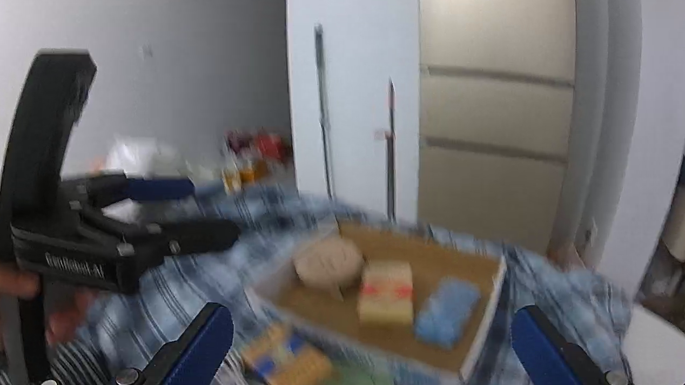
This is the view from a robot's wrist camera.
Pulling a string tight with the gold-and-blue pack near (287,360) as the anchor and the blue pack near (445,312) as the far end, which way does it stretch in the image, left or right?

right

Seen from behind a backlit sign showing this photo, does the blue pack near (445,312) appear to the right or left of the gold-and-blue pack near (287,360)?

left

